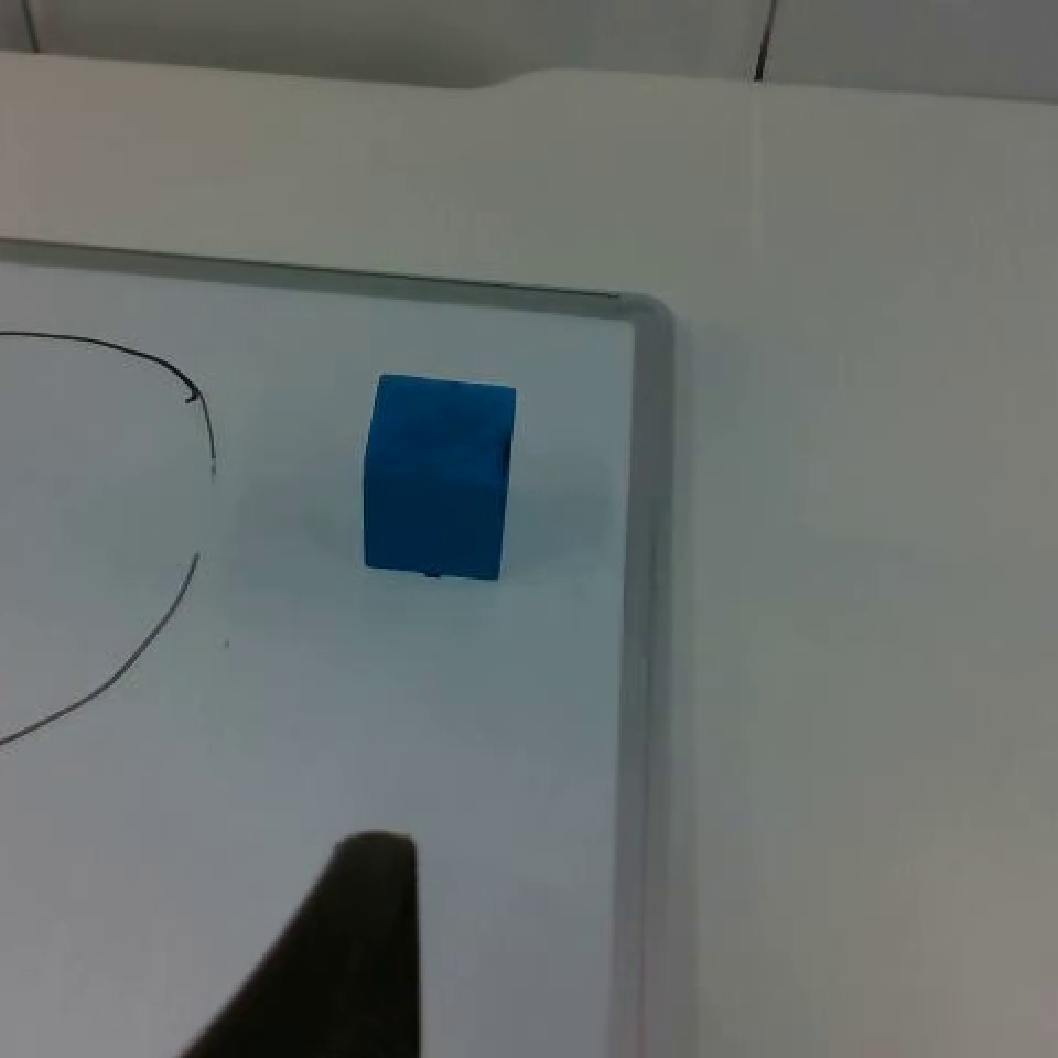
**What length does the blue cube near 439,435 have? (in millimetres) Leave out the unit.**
68

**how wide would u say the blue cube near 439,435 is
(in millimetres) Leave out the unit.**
48

